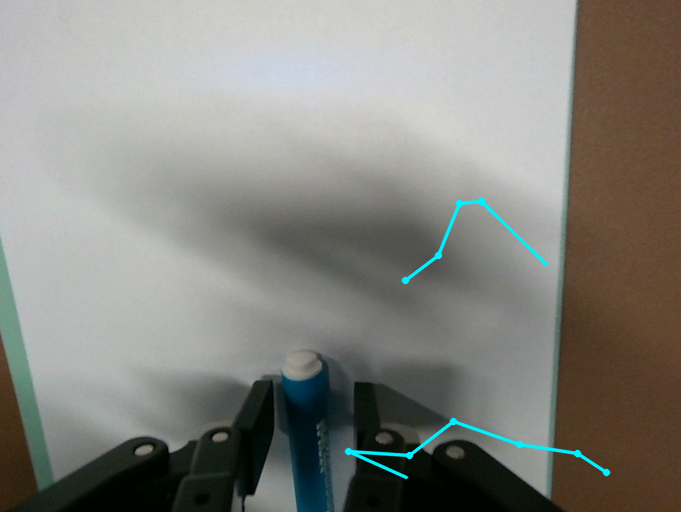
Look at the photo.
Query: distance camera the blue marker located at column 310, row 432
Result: 152 millimeters
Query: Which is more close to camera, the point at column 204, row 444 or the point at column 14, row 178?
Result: The point at column 204, row 444
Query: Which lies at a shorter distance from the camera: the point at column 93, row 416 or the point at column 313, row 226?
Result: The point at column 313, row 226
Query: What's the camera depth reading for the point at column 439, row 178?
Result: 143 millimeters
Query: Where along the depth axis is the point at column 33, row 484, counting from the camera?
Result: 186 millimeters
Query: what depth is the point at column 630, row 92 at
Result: 135 millimeters
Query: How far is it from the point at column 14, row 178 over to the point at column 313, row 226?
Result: 116 millimeters
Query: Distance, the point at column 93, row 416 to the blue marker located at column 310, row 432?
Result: 97 millimeters
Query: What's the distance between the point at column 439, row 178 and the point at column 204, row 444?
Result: 111 millimeters
